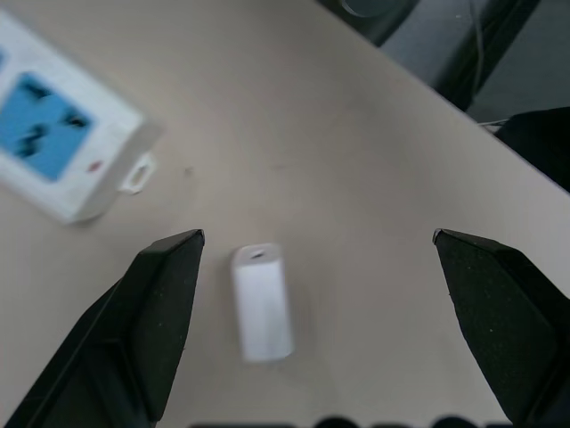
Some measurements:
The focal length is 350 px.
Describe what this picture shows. A blurry view of a pale tabletop with a small white block-like object between two black gripper fingers, and part of a white power strip with blue sockets at the upper left.
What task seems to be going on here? Picking up a small white object
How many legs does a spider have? A spider has eight legs.
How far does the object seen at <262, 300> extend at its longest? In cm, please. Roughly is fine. approx. 6 cm
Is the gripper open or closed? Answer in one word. Open
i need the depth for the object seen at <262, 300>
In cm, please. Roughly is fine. approx. 17 cm
